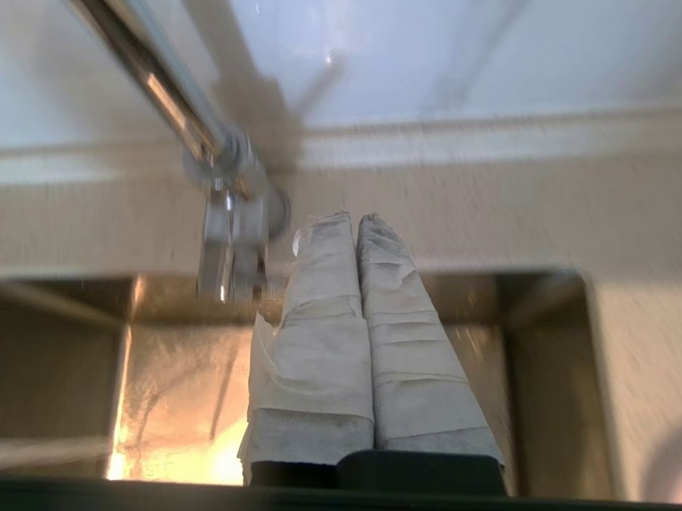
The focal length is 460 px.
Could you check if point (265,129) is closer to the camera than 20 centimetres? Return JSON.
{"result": false}
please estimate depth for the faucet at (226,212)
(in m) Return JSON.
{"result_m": 0.325}
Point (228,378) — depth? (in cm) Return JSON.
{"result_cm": 59.6}
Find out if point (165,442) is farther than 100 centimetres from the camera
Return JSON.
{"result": false}
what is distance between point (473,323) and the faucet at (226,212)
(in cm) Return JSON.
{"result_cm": 35.2}
